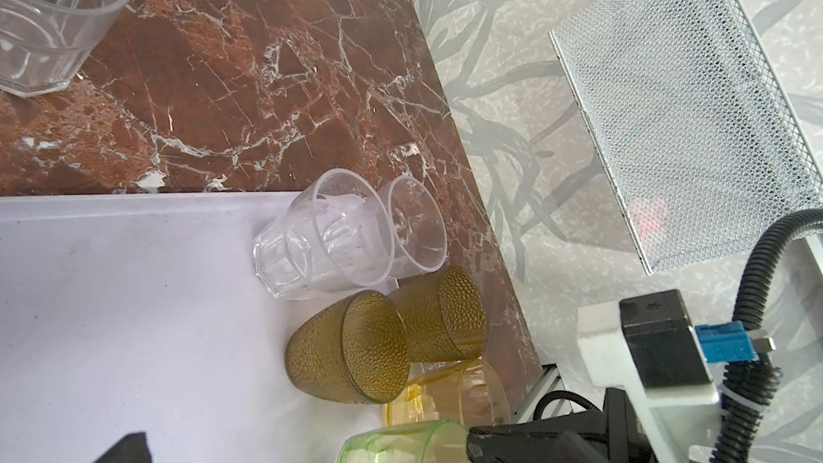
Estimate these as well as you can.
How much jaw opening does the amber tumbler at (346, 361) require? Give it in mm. Best guess: 90 mm.
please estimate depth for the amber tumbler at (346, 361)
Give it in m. 0.257 m from the camera.
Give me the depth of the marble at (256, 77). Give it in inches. 15.6 in, roughly.
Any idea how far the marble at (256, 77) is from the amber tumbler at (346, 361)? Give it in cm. Close to 27.7 cm.
